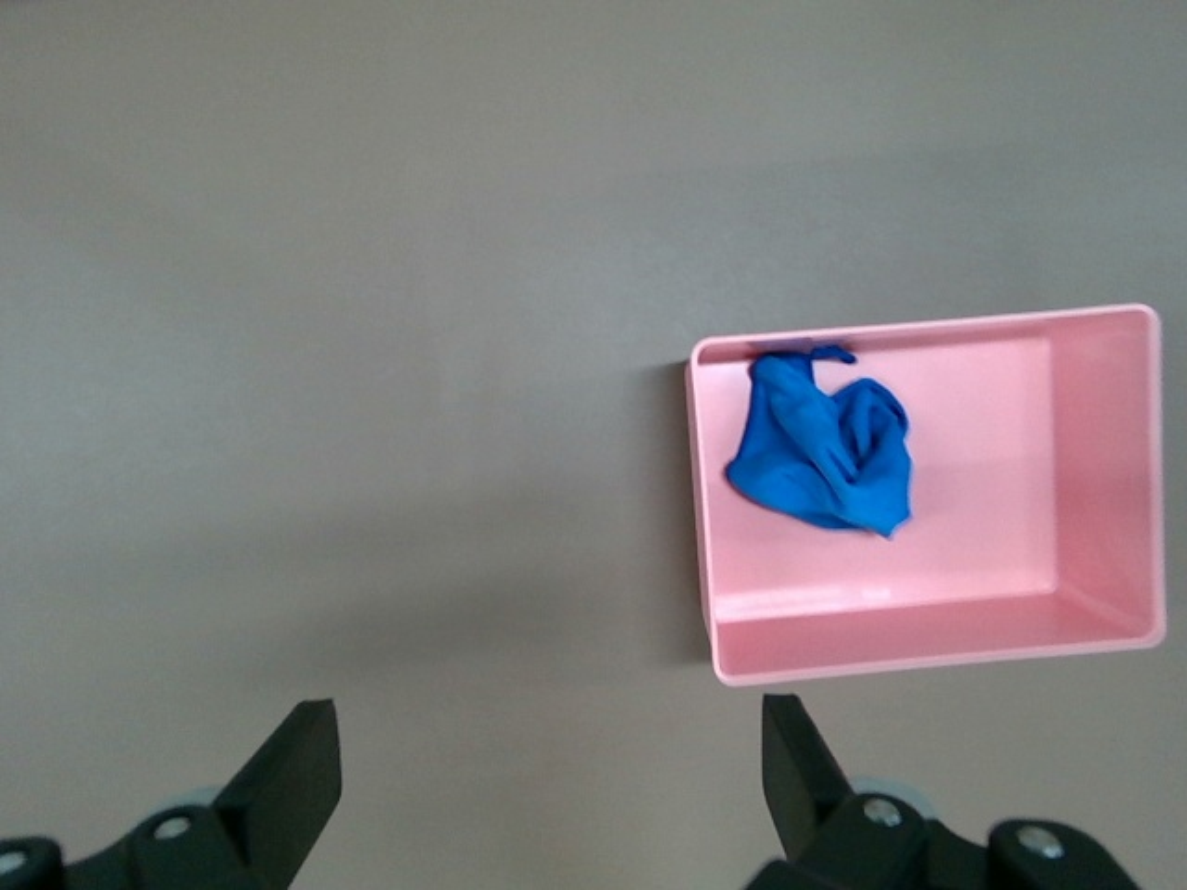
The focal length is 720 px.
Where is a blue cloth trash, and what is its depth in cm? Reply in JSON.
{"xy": [826, 447], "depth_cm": 52.5}
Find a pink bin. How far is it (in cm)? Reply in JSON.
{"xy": [1095, 462], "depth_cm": 54.9}
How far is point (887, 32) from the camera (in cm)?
55.9
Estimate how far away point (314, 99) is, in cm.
55.6
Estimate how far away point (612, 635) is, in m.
0.598
